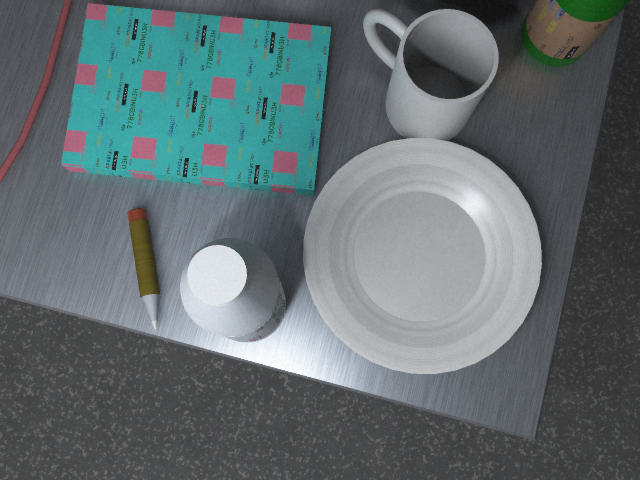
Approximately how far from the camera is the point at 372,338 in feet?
1.73

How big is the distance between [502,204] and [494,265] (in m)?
0.05

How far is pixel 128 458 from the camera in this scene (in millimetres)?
1233

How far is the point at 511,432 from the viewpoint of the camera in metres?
0.53

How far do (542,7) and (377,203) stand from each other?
0.18 metres

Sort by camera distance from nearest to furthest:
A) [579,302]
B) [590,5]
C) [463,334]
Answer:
[590,5] < [463,334] < [579,302]

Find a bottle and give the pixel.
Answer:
[233,290]

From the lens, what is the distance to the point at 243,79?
0.55 metres

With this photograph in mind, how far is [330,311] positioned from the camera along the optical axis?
526mm

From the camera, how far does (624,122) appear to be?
1341 millimetres

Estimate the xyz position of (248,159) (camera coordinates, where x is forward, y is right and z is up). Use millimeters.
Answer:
(542, -53, 59)

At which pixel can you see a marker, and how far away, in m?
(144, 261), 0.534 m

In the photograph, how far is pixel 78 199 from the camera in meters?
0.56

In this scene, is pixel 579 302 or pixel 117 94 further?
pixel 579 302

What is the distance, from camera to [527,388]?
534 millimetres

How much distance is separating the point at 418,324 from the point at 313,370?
84mm

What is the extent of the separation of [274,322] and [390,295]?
0.10 meters

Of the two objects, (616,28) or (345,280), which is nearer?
(345,280)

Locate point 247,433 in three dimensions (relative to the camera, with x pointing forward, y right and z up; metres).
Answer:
(1.242, -0.122, -0.327)
